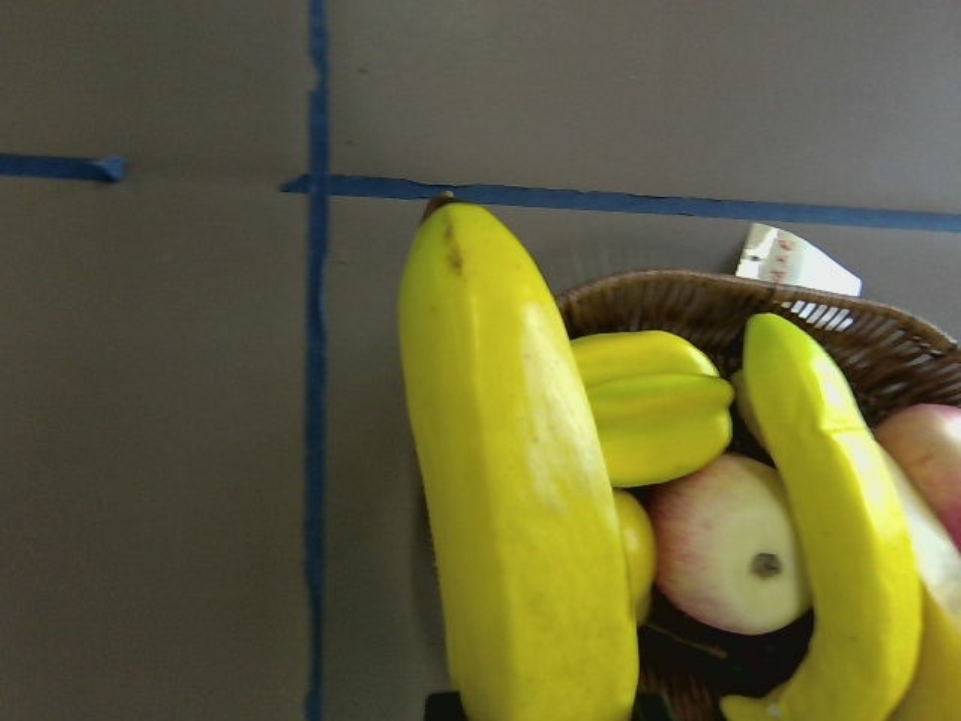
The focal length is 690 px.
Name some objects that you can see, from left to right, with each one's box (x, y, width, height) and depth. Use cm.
1. blue tape strip: [0, 153, 128, 30], 32.6 cm
2. blue tape strip: [279, 174, 33, 20], 34.0 cm
3. blue tape strip: [302, 0, 27, 721], 34.2 cm
4. blue tape strip: [330, 174, 631, 59], 34.4 cm
5. brown wicker basket: [557, 270, 404, 451], 36.6 cm
6. red and yellow apple: [646, 454, 165, 181], 29.4 cm
7. white paper tag: [736, 224, 126, 72], 37.5 cm
8. red and yellow apple: [874, 404, 87, 146], 32.2 cm

